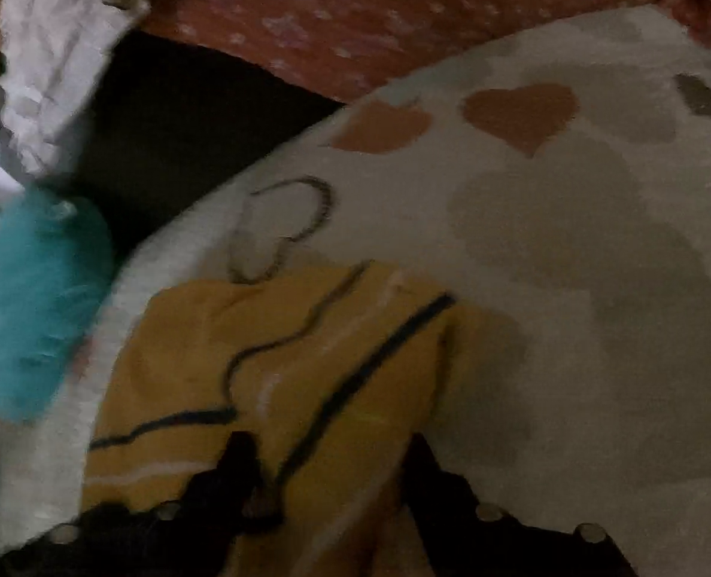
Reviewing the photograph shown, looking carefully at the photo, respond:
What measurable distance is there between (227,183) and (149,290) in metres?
0.152

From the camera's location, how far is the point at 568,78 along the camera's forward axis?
215 millimetres

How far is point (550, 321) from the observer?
0.145 metres

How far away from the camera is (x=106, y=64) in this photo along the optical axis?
22.7 centimetres

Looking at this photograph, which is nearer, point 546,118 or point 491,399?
point 491,399

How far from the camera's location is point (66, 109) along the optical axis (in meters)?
0.237

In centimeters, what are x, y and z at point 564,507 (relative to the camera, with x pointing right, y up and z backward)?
(8.1, -7.7, -10.3)

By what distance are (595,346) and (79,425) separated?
48.6 cm

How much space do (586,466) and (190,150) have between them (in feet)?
1.499

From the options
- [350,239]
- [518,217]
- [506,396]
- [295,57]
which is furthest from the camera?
[295,57]

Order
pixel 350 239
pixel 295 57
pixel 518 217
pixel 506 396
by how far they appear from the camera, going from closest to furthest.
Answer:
1. pixel 506 396
2. pixel 518 217
3. pixel 350 239
4. pixel 295 57

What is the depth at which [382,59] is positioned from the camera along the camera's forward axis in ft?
1.063

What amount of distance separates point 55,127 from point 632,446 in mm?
475

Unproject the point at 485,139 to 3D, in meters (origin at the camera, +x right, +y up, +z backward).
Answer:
(0.087, 0.101, -0.220)

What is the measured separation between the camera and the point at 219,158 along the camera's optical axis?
1.293ft

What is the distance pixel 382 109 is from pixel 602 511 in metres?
0.331

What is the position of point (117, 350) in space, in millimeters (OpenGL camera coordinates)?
(-260, -60, -338)

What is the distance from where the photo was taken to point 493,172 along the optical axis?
0.203m

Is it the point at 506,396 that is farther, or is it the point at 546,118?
the point at 546,118

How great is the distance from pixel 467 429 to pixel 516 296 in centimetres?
6.4

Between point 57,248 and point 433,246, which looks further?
point 57,248

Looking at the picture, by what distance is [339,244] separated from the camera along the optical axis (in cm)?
23.3

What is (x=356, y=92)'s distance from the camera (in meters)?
0.354
